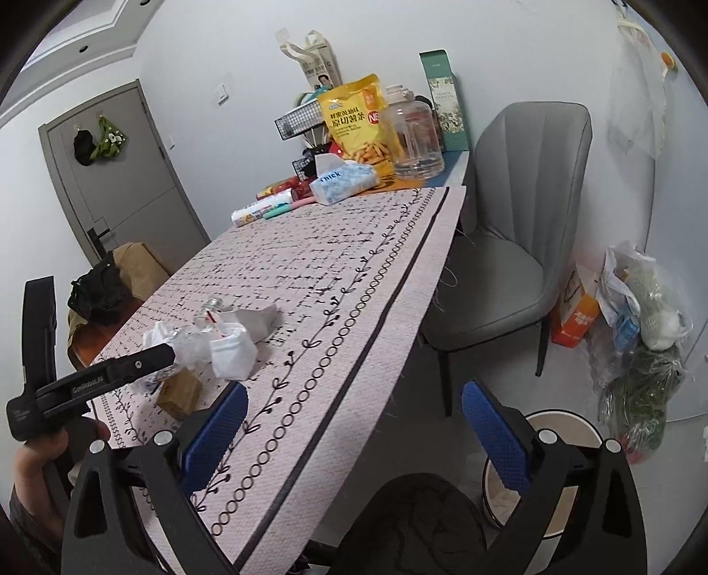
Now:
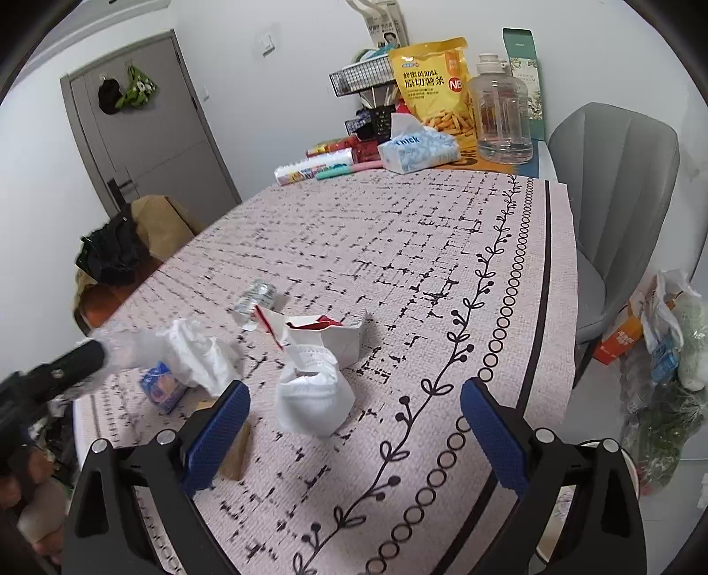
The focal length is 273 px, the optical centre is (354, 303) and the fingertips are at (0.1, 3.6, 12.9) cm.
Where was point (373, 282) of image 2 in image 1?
[286, 288]
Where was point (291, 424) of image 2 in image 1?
[219, 373]
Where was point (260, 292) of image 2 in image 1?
[211, 303]
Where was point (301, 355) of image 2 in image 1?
[225, 329]
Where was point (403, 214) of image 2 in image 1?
[319, 238]
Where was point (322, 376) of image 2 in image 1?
[233, 336]
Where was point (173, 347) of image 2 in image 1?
[154, 340]
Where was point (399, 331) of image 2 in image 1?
[295, 315]
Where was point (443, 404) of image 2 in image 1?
[313, 352]
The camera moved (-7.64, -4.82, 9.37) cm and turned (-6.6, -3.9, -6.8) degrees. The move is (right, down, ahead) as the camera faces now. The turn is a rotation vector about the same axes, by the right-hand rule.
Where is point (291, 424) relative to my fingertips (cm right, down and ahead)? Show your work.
Same point in image 1: (219, 373)
Lens distortion: large, but it mostly cancels out here
With the camera's turn undone = (219, 373) rotated by (6.6, 3.9, 6.8) degrees = (239, 324)
Shift in y = 324 − 424 = -100 px
Pixels from centre = 324 − 303 = 21 px
Depth = (focal length × move down − pixels from centre × move ahead) ÷ shift = (273 × (-4.82) − 21 × 9.37) ÷ (-100) = (-1315.86 − 196.77) ÷ (-100) = -1512.63 ÷ (-100) = 15.1 cm
Right of the camera ≈ -3.8 cm
Down from the camera ≈ 7.4 cm
From the fingertips = (right, down, depth) − fingertips = (-3.8, 7.4, 15.1) − (0.1, 3.6, 12.9) = (-3.9, 3.8, 2.2) cm
Is that point where the fingertips would close? no
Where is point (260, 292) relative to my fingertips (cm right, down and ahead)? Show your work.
Same point in image 1: (211, 303)
Lens distortion: large, but it mostly cancels out here
With the camera's turn undone = (211, 303) rotated by (6.6, 3.9, 6.8) degrees = (235, 256)
Shift in y = 256 − 292 = -36 px
Pixels from centre = 256 − 303 = -47 px
Depth = (focal length × move down − pixels from centre × move ahead) ÷ shift = (273 × (-4.82) − (-47) × 9.37) ÷ (-36) = (-1315.86 − (-440.39)) ÷ (-36) = -875.47 ÷ (-36) = 24.3 cm
Right of the camera ≈ -8.7 cm
Down from the camera ≈ -1.0 cm
From the fingertips = (right, down, depth) − fingertips = (-8.7, -1.0, 24.3) − (0.1, 3.6, 12.9) = (-8.8, -4.6, 11.4) cm
Is that point where the fingertips would close? no
